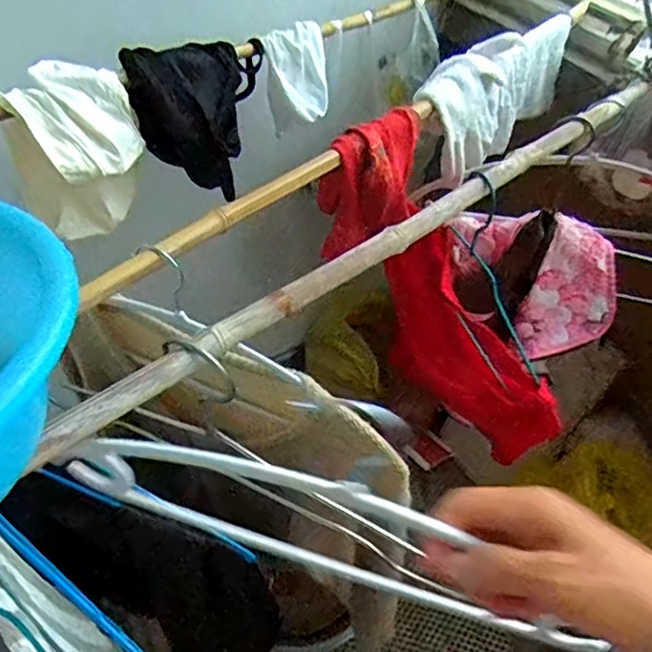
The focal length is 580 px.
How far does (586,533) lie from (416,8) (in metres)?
0.857

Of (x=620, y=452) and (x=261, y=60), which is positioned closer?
(x=261, y=60)

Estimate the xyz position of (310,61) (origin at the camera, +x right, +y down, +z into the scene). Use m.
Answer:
(-0.021, -0.364, 0.808)

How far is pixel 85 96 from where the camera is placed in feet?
2.063

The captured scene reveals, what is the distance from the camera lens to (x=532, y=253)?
2.456 feet

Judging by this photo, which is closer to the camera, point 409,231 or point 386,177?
point 409,231

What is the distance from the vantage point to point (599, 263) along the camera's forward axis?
0.725m

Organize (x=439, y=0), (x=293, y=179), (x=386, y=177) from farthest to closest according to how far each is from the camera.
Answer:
(x=439, y=0)
(x=386, y=177)
(x=293, y=179)

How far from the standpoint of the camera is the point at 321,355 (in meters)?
1.349

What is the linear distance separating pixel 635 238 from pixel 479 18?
0.466 meters

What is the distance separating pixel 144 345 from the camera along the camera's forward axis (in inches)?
23.68

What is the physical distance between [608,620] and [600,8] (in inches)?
35.83

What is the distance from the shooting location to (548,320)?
0.773 metres

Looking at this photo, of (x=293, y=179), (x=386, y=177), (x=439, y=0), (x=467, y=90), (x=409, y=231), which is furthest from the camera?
(x=439, y=0)

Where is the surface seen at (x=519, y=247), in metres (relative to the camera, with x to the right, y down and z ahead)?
(0.251, -0.101, 0.754)

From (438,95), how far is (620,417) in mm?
708

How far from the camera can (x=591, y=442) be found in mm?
1053

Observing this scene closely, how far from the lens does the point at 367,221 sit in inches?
24.62

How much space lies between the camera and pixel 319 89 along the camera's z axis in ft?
2.724

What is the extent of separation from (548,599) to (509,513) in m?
0.043

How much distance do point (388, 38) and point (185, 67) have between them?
414 mm

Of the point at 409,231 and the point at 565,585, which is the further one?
the point at 409,231

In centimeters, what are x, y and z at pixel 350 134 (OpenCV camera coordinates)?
(2.5, -19.3, 58.9)
